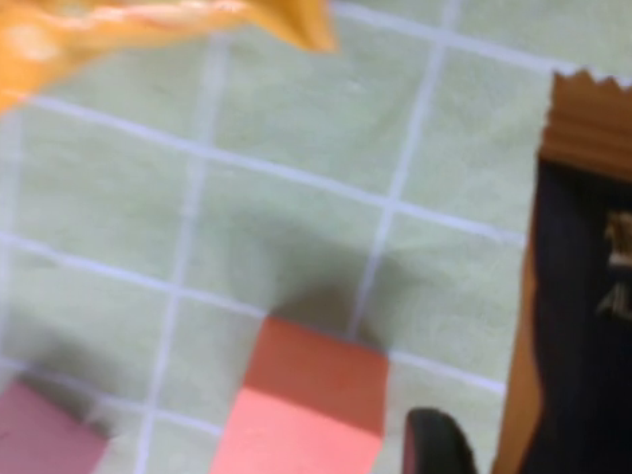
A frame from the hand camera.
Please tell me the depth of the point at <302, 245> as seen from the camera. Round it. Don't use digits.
Eight inches

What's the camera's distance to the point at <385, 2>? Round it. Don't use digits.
Seven inches

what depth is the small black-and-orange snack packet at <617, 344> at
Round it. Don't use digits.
Three inches

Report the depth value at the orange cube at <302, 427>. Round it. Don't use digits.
Seven inches

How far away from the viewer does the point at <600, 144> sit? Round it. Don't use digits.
Four inches

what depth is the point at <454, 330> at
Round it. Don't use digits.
Eight inches

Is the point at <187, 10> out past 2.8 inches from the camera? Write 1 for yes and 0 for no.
1

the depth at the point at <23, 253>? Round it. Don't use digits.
Eight inches

